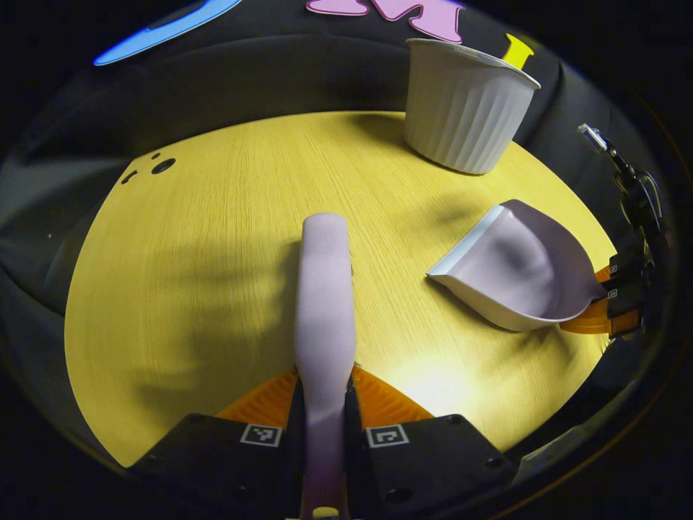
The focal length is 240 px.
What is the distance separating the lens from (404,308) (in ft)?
0.658

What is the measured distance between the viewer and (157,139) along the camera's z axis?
11.84 inches

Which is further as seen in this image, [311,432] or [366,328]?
[366,328]

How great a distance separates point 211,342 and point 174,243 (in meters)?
0.149

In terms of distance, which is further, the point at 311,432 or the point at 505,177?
the point at 505,177

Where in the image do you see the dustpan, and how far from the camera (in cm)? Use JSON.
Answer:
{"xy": [517, 267], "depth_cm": 22.8}

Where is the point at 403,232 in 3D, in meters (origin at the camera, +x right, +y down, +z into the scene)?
(0.064, -0.035, 0.250)

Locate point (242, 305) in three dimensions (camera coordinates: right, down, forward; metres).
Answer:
(-0.093, 0.046, 0.189)

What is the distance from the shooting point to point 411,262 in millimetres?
228

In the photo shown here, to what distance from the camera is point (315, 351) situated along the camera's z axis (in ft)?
0.365

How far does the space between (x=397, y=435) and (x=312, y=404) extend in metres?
0.052

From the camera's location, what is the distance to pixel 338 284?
13.6 cm

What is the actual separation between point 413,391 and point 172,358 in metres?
0.220

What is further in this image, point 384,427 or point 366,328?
point 366,328

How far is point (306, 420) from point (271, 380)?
3.6 centimetres

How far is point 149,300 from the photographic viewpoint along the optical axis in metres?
0.178

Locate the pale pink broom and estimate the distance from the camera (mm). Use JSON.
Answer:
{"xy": [323, 289], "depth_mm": 132}

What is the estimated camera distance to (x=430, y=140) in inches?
11.89

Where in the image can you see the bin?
(464, 107)

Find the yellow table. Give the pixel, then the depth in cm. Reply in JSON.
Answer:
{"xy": [211, 253], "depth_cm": 21.6}

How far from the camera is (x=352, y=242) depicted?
238 mm
